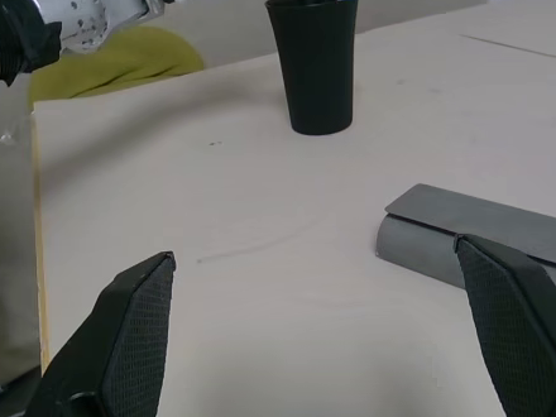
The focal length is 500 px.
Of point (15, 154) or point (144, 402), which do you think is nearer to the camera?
point (144, 402)

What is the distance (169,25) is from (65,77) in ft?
1.030

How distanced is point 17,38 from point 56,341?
23.1 cm

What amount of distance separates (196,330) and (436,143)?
27.9 cm

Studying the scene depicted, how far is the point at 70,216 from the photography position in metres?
0.409

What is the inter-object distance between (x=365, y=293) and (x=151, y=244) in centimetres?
16.2

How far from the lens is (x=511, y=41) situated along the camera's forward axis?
26.81 inches

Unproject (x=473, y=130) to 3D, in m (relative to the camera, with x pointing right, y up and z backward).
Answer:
(0.179, 0.071, -0.456)

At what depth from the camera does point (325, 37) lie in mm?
439

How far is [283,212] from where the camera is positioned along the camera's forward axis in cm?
37.4

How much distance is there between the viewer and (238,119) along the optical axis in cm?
54.9

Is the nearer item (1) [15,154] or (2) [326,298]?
(2) [326,298]

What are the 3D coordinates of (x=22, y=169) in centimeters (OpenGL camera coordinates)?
(-59.5, 9.0, -115.7)

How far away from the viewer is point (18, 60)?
38.1cm

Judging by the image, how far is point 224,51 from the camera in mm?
1224

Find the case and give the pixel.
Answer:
(538,250)

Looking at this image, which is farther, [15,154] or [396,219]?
[15,154]

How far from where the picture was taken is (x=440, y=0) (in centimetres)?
141.9
